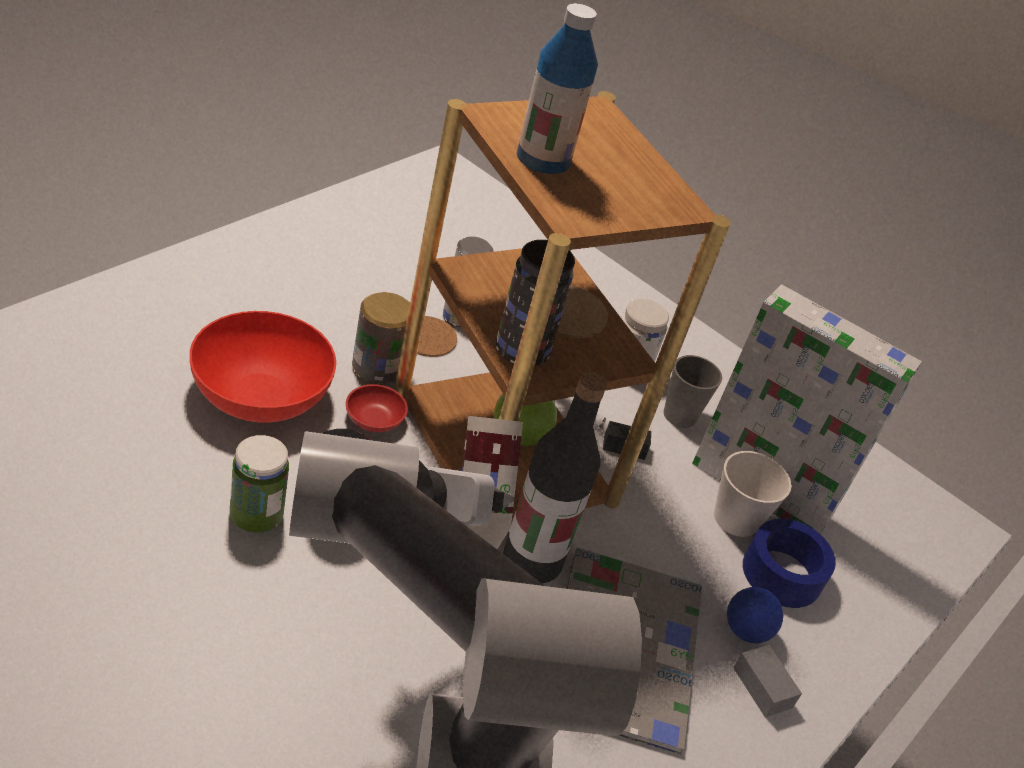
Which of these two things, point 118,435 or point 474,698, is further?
point 118,435

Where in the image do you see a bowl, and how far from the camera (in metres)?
[376,407], 1.589 metres

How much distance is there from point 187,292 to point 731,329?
1713 millimetres

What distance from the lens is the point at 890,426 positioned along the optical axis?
9.492ft

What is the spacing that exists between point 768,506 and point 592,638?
778 mm

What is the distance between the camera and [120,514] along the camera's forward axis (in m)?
1.377

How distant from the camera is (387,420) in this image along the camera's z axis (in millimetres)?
1575

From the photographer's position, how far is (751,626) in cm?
138.7

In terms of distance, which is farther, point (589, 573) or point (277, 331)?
point (277, 331)

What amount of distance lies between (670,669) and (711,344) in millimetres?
642

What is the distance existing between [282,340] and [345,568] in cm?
37.2

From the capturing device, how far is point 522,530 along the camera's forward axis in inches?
54.46

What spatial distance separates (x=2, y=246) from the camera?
2711mm

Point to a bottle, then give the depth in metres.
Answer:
(560, 94), 1.193 metres

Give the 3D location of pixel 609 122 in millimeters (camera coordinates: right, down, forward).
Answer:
(113, -303, 1366)

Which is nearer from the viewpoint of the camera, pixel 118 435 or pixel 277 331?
pixel 118 435

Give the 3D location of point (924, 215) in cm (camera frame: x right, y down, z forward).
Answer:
(129.9, -53.1, 371.0)

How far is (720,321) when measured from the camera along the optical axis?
307.0cm

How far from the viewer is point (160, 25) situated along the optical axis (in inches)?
141.94
